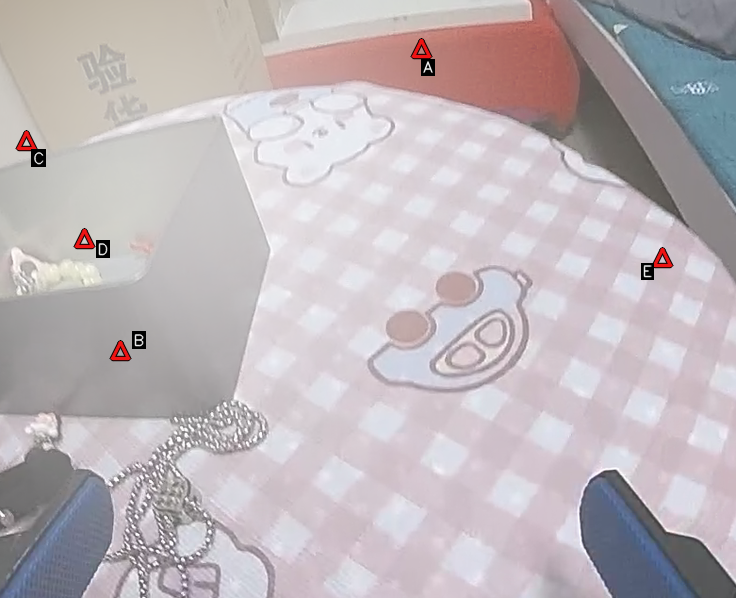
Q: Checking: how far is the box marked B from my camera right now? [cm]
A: The camera depth at the box marked B is 17.3 cm.
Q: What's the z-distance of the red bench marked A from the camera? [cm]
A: As far as I can tell, the red bench marked A is 130.6 cm from the camera.
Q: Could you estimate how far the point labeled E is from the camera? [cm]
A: Looking through the camera, the point labeled E is about 21.5 cm away.
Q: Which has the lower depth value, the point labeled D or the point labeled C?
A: Of the point labeled D and the point labeled C, the lower depth value goes to the point labeled D.
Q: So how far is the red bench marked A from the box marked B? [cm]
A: The red bench marked A and the box marked B sit about 130.7 cm from each other.
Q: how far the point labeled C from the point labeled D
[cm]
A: The segment joining the point labeled C and the point labeled D has a length of 101.9 cm.
